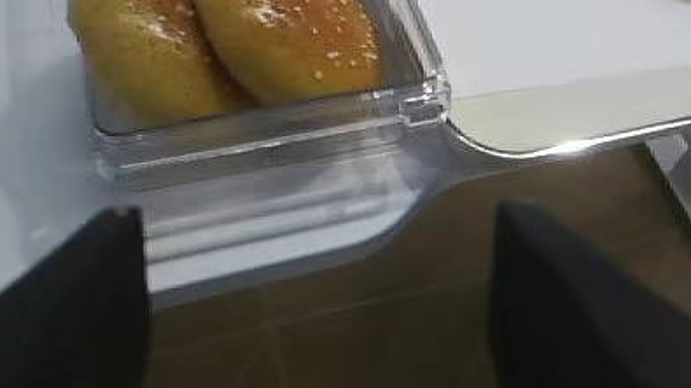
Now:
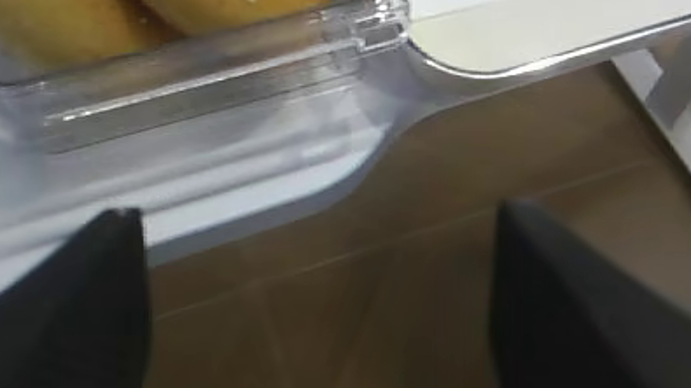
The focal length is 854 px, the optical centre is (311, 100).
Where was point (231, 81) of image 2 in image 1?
[293, 144]
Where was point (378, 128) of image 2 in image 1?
[412, 192]
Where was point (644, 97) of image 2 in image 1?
[667, 170]
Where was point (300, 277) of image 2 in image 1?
[317, 315]
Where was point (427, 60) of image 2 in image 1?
[461, 137]
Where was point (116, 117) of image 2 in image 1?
[198, 167]
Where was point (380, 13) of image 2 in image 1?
[425, 95]
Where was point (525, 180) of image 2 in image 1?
hidden
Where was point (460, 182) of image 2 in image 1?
[481, 237]
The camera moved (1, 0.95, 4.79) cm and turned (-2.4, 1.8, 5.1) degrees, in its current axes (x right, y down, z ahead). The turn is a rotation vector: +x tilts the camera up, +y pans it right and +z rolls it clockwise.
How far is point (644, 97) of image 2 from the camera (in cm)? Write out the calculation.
Match in image 1: (667, 170)
Lens distortion: small
Without the rotation = (667, 170) rotated by (2.4, -1.8, -5.1) degrees = (638, 103)
Shift in x = 638 − 644 = -6 px, too small to triangulate
Depth ≈ 143.1 cm
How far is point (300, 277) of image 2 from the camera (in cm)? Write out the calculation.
Match in image 1: (317, 315)
Lens distortion: small
Without the rotation = (317, 315) rotated by (2.4, -1.8, -5.1) degrees = (308, 277)
Shift in x = 308 − 300 = 8 px, too small to triangulate
Depth ≈ 122.0 cm
